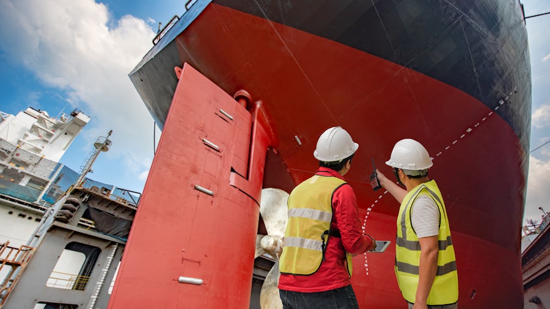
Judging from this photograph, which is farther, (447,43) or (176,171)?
(447,43)

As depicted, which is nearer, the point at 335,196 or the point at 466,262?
the point at 335,196

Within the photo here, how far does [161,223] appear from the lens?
283 centimetres

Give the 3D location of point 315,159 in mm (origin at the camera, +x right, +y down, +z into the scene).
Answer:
(728, 83, 4816)

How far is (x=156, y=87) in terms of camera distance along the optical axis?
5676 millimetres

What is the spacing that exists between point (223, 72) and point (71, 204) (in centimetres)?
1146

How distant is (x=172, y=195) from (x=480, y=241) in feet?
18.1

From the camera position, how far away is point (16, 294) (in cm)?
1010

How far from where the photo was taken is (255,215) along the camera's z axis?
4.05m

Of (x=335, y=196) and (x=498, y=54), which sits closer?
(x=335, y=196)

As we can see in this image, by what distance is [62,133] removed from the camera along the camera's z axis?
25859 mm

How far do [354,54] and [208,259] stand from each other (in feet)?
11.5

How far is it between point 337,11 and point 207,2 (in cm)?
207

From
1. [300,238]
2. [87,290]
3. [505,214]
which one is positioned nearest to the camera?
[300,238]

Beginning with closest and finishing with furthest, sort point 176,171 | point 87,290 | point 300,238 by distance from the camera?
point 300,238 < point 176,171 < point 87,290

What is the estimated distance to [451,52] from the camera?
418 centimetres

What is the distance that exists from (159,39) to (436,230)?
6.58 m

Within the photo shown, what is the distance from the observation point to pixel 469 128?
4500 millimetres

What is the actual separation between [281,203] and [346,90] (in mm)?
2280

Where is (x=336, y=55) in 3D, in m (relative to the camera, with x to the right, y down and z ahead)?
(0.94, -1.52, 4.07)

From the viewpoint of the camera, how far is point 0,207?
15.3 meters

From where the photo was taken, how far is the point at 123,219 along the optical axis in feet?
44.1

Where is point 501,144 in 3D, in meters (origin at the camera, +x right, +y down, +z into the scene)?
(4.22, -0.19, 4.93)
